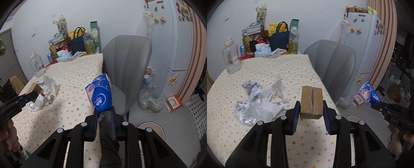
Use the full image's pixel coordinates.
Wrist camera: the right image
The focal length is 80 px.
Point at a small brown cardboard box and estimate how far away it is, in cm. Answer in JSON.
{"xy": [312, 102], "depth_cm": 10.8}
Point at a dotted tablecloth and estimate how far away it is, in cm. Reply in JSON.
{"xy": [258, 72], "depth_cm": 35.3}
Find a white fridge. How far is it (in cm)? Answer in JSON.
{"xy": [366, 42], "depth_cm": 69.9}
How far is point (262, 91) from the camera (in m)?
0.214
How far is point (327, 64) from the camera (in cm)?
66.2
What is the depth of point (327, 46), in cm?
63.8
